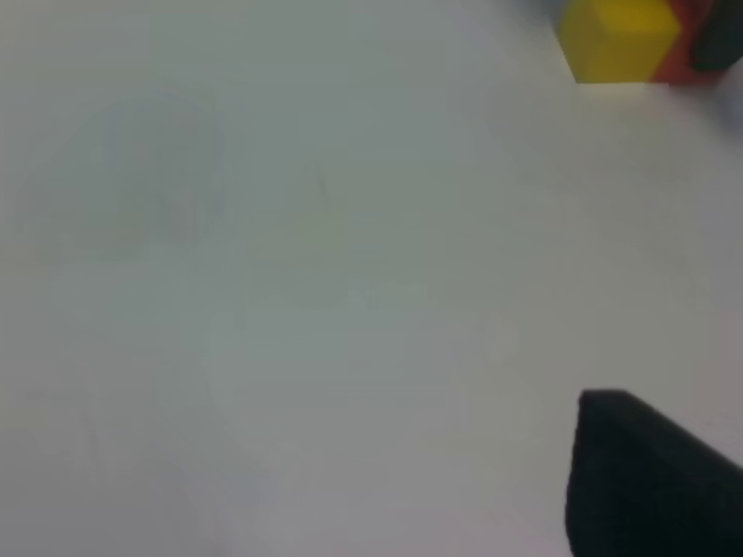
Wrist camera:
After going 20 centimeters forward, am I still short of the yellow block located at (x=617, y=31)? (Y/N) Y
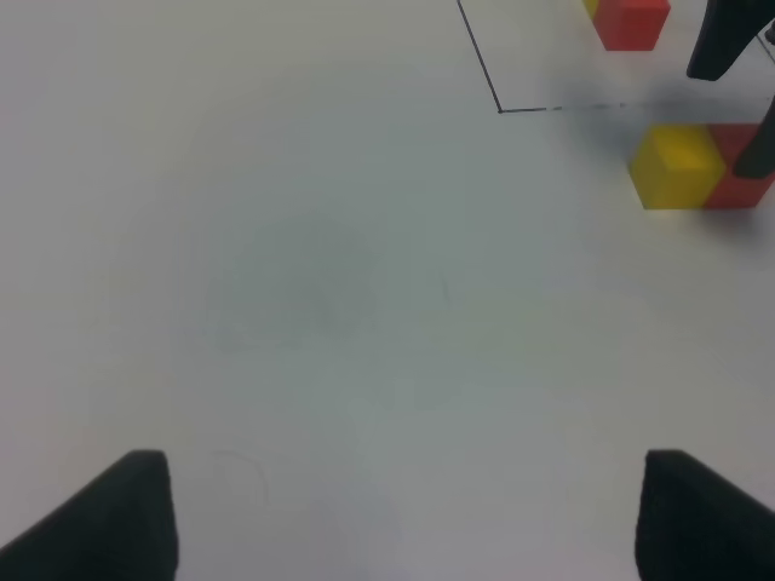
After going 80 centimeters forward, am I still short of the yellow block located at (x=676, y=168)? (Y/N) N
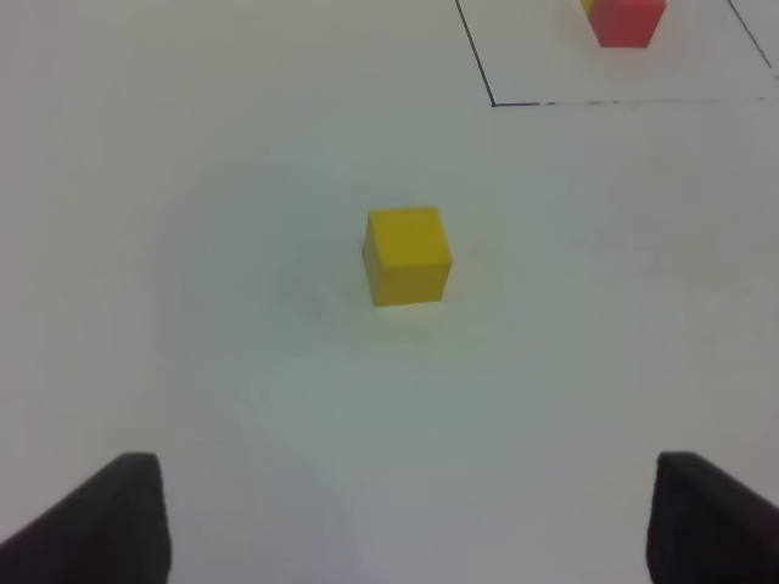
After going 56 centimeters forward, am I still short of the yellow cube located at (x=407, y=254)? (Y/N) N
